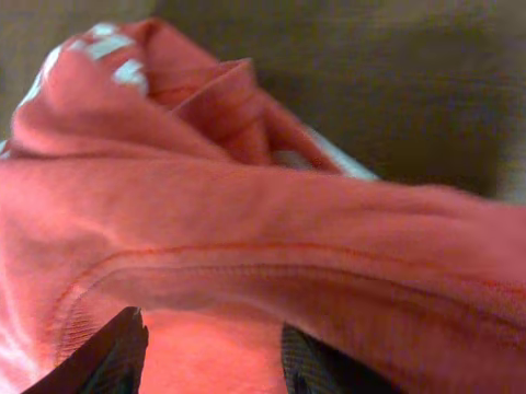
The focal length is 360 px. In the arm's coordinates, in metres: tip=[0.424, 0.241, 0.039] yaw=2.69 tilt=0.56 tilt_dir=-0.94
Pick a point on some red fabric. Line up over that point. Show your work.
Red fabric: at (227, 220)
Going straight down, the gripper lands at: (212, 326)
Gap right in the picture ~ 0.009 m
Gap up in the picture ~ 0.032 m
Picture right, in the arm's axes = (cos(yaw), sin(yaw)) = (cos(2.69), sin(2.69)) = (-0.900, 0.436)
Picture up, in the arm's axes = (-sin(yaw), cos(yaw)) = (-0.436, -0.900)
Move = gap right * picture right + gap up * picture up = 0.009 * (-0.900, 0.436) + 0.032 * (-0.436, -0.900) = (-0.022, -0.025) m
New position = tip + move = (0.424, 0.241) + (-0.022, -0.025) = (0.402, 0.216) m
Length of the move = sqrt((-0.022)**2 + (-0.025)**2) = 0.033 m
Lined up already (within 0.02 m)? 0.033 >= 0.02, so no
